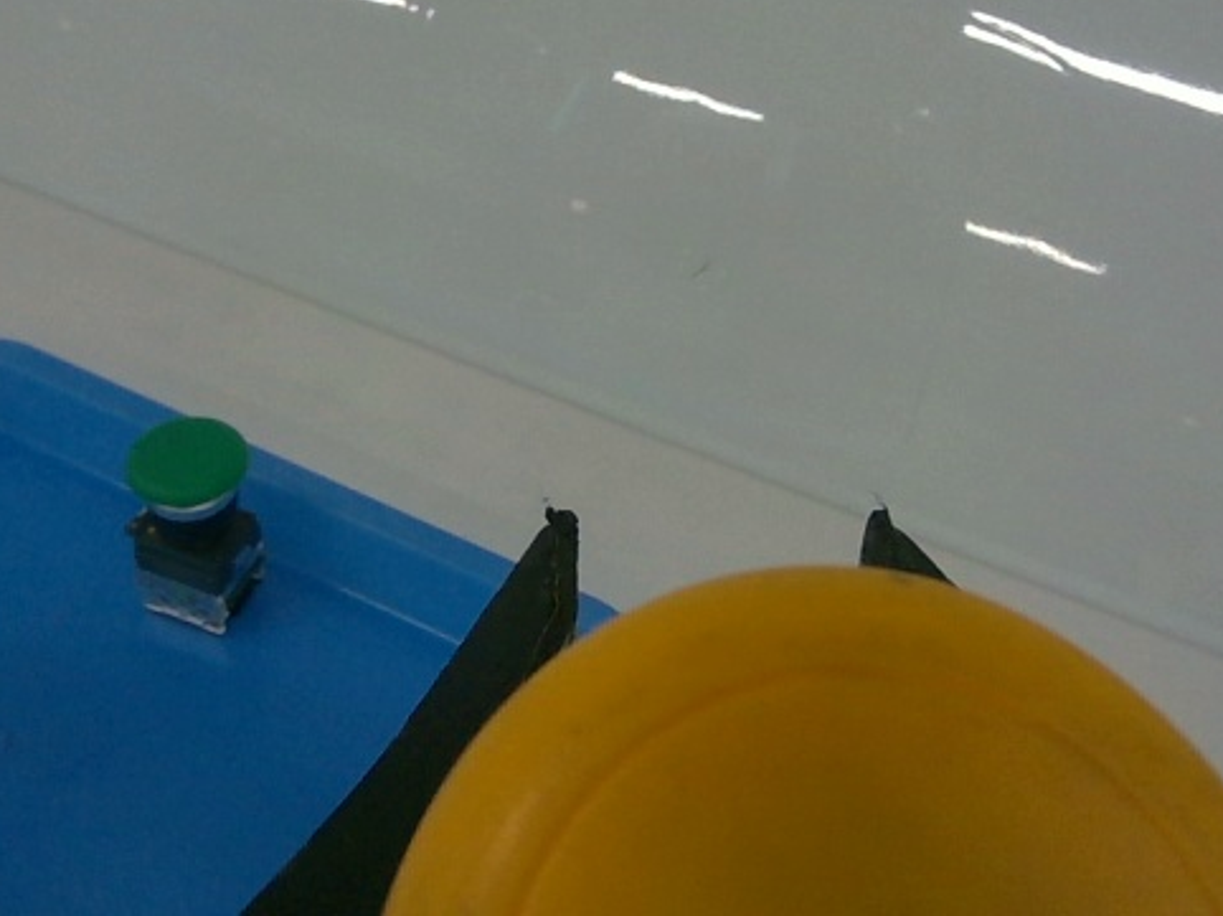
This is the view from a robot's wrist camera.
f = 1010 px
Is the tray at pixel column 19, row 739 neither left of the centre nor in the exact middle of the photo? no
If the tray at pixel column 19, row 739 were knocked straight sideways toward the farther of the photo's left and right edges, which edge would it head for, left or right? right
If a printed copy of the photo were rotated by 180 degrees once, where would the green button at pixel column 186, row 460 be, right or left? right
